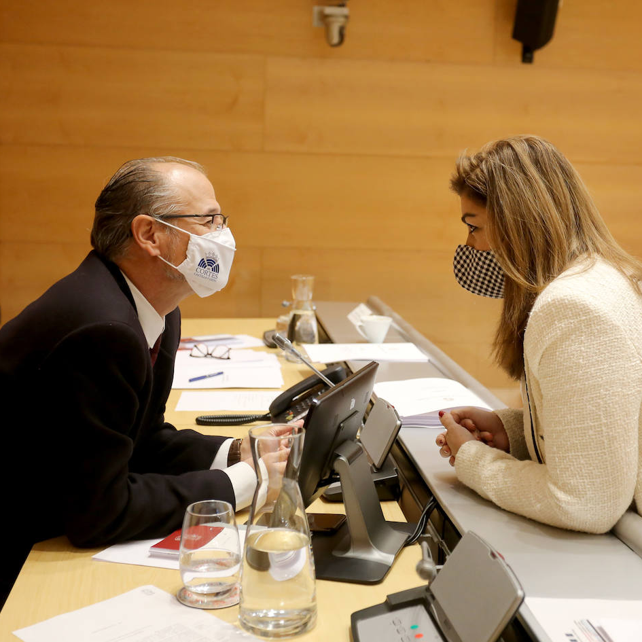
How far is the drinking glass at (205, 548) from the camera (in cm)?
111.2
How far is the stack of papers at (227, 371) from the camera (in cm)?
248.0
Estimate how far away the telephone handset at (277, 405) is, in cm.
194.0
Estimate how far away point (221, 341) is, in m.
2.961
